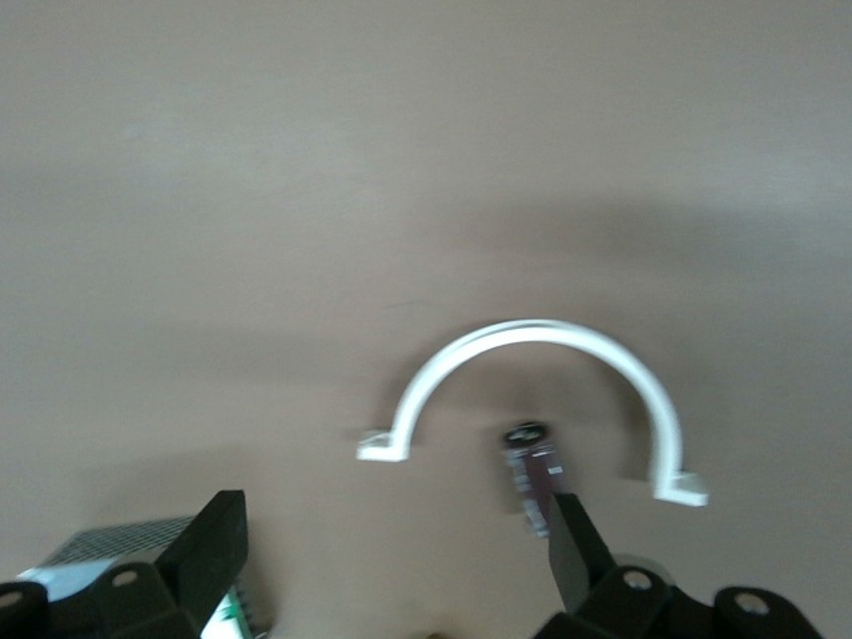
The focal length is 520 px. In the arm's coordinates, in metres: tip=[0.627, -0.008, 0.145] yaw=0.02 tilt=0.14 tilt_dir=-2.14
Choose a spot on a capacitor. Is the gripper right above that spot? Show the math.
Capacitor: at (533, 473)
Spot straight below the gripper: (429, 389)
Offset right in the picture ~ 0.059 m
Offset up in the picture ~ -0.050 m
Picture right, in the arm's axes = (cos(yaw), sin(yaw)) = (cos(0.02), sin(0.02)) = (1.000, 0.020)
Picture up, in the arm's axes = (-sin(yaw), cos(yaw)) = (-0.020, 1.000)
Move = offset right * picture right + offset up * picture up = 0.059 * (1.000, 0.020) + (-0.050) * (-0.020, 1.000) = (0.060, -0.049) m
Target = tip + move = (0.627, -0.008) + (0.060, -0.049) = (0.687, -0.057) m
Distance to move = sqrt(0.060**2 + (-0.049)**2) = 0.077 m
Lined up (within 0.02 m)? 0.077 >= 0.02, so no
